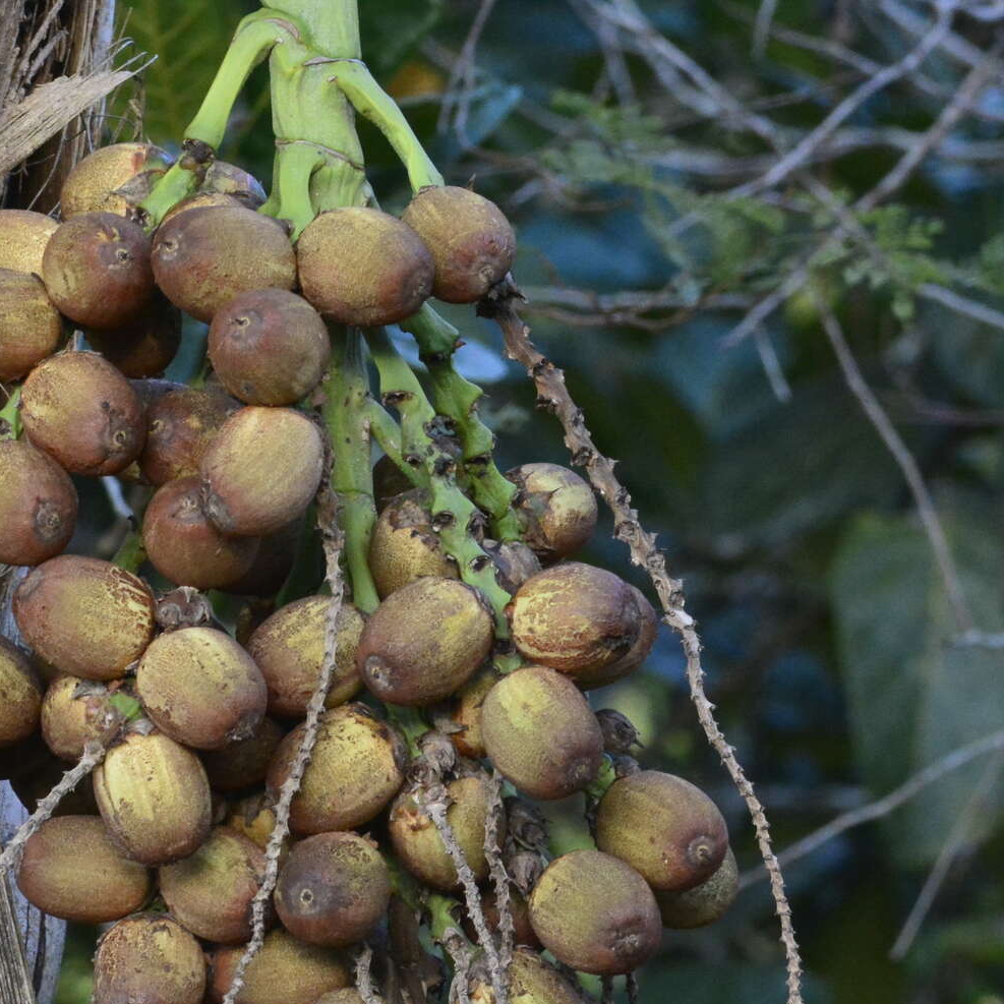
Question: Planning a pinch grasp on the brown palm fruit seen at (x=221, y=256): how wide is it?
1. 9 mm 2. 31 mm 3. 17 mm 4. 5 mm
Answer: 2. 31 mm

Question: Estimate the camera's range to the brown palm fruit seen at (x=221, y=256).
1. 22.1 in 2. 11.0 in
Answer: 1. 22.1 in

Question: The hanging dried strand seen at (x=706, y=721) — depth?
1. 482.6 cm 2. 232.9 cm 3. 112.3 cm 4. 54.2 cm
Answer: 4. 54.2 cm

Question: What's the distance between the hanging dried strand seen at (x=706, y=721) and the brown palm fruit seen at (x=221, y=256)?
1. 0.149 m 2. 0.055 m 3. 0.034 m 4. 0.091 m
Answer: 1. 0.149 m

